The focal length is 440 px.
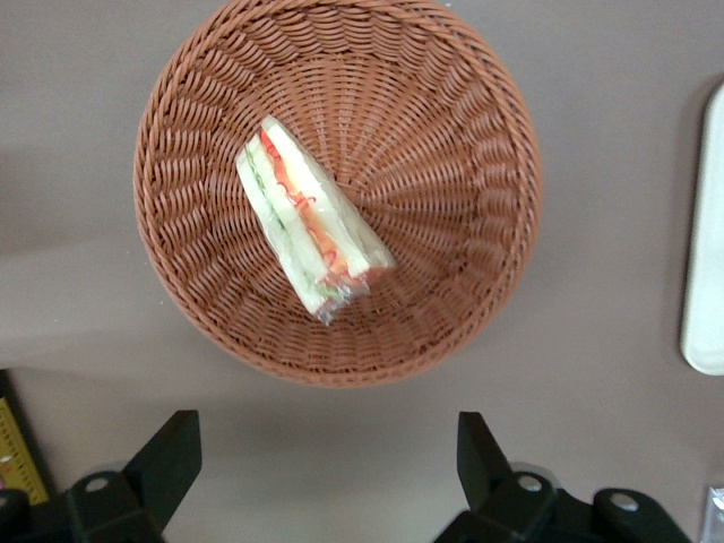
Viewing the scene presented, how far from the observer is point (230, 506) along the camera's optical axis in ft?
1.566

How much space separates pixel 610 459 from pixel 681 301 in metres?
0.180

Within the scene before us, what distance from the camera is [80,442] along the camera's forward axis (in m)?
0.452

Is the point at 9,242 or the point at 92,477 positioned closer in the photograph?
the point at 92,477

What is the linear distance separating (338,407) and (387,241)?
179mm

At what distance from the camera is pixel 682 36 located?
1.066 ft

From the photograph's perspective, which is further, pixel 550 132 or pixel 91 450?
pixel 91 450

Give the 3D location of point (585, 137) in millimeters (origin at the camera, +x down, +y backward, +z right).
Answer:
(-112, -349, 176)

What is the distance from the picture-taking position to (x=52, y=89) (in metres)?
0.341

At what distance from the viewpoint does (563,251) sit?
0.380 meters

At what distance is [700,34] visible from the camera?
324 millimetres

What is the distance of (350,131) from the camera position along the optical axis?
0.338 m

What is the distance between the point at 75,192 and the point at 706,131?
1.689 feet

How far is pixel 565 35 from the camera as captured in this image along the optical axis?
0.325 meters

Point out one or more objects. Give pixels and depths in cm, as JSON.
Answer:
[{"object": "tray", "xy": [706, 250], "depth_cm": 37.6}, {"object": "sandwich", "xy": [308, 217], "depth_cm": 27.3}]

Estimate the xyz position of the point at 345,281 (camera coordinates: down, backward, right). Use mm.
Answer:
(2, -257, -11)

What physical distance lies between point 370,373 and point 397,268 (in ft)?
0.294

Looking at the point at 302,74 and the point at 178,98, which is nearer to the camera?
the point at 178,98
